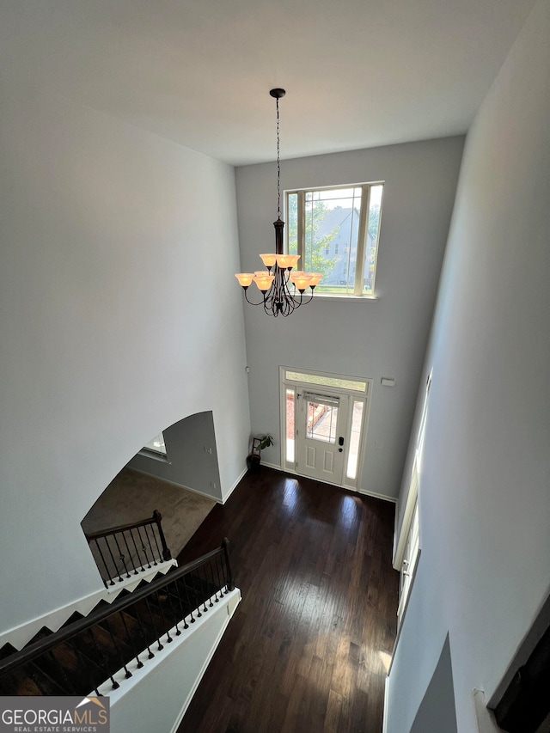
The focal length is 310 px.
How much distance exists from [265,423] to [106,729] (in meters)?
4.03

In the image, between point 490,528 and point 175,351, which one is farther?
point 175,351

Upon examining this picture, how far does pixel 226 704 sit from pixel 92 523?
11.0 ft

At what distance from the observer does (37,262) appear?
2197mm

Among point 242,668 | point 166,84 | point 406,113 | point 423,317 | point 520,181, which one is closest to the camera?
point 520,181

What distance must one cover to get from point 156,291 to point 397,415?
3739mm

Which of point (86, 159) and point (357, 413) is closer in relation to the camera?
point (86, 159)

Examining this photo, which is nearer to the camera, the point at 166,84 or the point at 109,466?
the point at 166,84

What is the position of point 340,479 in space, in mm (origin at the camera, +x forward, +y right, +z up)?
(5441, 1172, -2006)

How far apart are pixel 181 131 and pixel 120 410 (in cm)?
278

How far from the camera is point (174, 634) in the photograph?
8.93ft

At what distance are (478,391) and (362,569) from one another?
12.4 feet

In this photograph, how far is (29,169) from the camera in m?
2.08

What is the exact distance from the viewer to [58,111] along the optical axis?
7.18 feet

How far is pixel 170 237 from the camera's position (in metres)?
3.37

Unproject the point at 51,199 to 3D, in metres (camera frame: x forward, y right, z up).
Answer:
(2.24, -1.63, 1.22)

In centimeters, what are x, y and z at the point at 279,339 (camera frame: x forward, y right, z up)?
(496, 8, 45)

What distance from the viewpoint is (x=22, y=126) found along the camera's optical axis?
2018mm

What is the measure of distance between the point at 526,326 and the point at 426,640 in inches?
76.0

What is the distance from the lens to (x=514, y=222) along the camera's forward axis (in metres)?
1.29

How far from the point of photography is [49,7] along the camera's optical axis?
1.43m

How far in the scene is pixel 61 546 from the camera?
8.66 ft

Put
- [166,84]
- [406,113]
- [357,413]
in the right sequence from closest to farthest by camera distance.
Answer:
[166,84]
[406,113]
[357,413]
